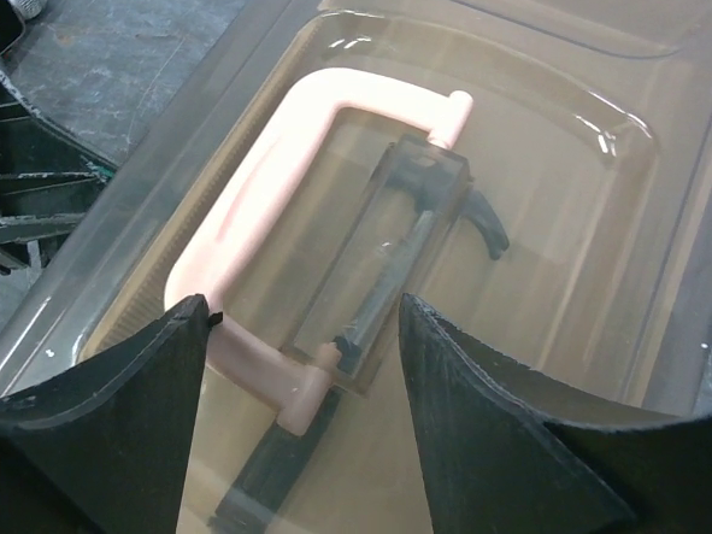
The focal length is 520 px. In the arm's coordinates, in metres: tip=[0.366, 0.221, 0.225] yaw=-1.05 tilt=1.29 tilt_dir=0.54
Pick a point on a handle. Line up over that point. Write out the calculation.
Handle: pixel (257, 185)
Where the gripper would land: (303, 306)
Offset right in the picture ≈ -0.014 m
Offset up in the picture ≈ 0.036 m
Picture right, in the arm's axes = (cos(yaw), sin(yaw)) = (cos(-1.05), sin(-1.05)) = (0.498, -0.867)
Picture up, in the arm's axes = (-sin(yaw), cos(yaw)) = (0.867, 0.498)
Move = offset right · picture right + offset up · picture up = -0.014 · (0.498, -0.867) + 0.036 · (0.867, 0.498) = (0.024, 0.030) m
Goal = tip + move = (0.366, 0.221) + (0.024, 0.030) = (0.390, 0.251) m
Length of the move = √(0.024² + 0.030²) = 0.038 m
Lined up before moving (within 0.02 m)? 0.038 ≥ 0.02, so no
